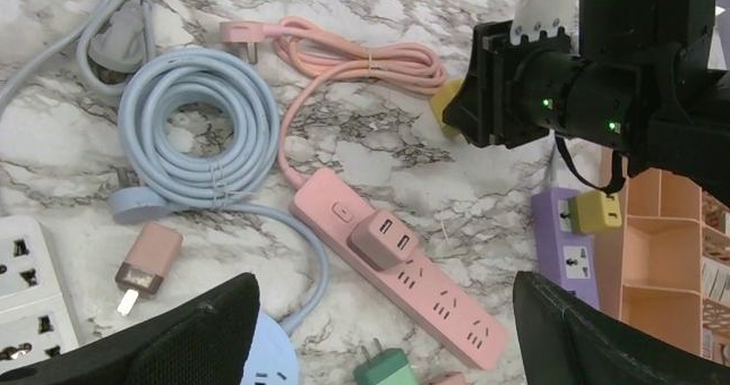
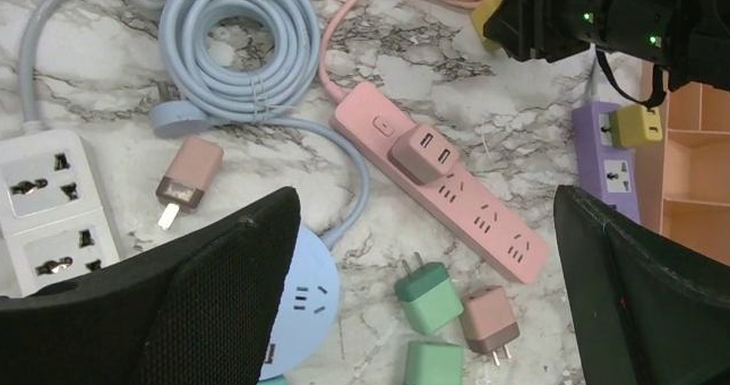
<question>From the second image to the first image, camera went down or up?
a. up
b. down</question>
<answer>a</answer>
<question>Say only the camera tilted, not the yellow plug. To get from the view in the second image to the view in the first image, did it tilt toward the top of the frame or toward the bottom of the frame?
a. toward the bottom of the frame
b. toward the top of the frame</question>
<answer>b</answer>
